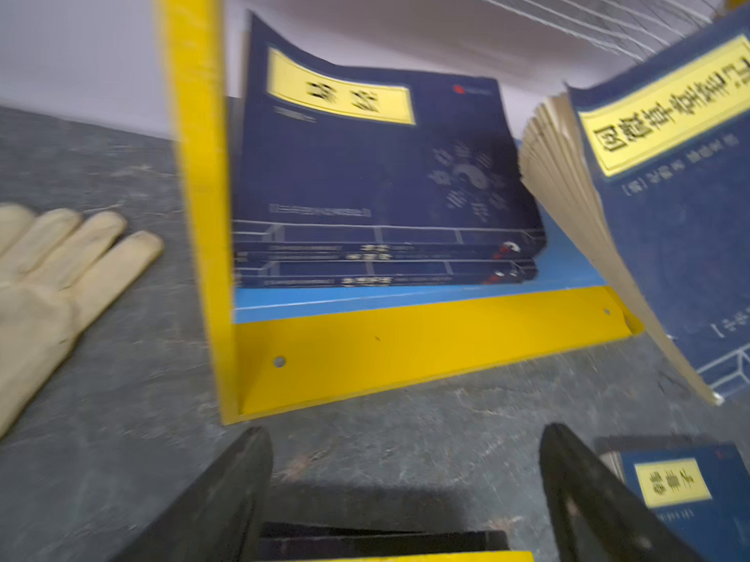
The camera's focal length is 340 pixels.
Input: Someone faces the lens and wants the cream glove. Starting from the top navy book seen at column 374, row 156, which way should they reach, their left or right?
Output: right
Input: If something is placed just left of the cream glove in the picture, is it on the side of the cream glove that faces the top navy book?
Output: no
